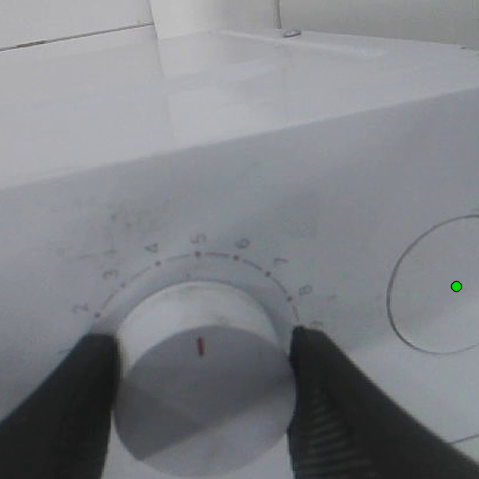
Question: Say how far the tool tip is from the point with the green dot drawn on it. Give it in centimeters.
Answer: 6.4

